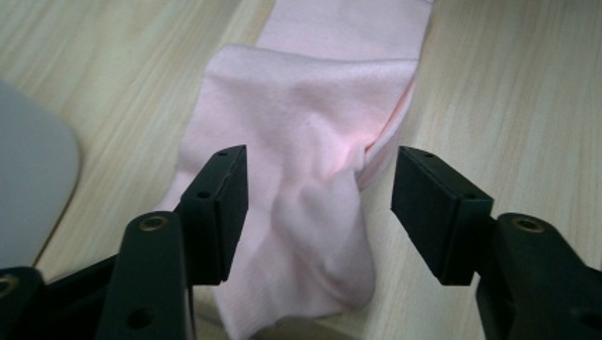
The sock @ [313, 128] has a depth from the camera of 11.2 cm.
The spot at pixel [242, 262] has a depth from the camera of 10.4 cm.
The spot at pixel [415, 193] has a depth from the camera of 9.0 cm.
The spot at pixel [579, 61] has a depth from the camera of 15.9 cm.
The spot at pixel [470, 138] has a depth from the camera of 14.6 cm.
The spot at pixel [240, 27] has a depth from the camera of 16.0 cm.
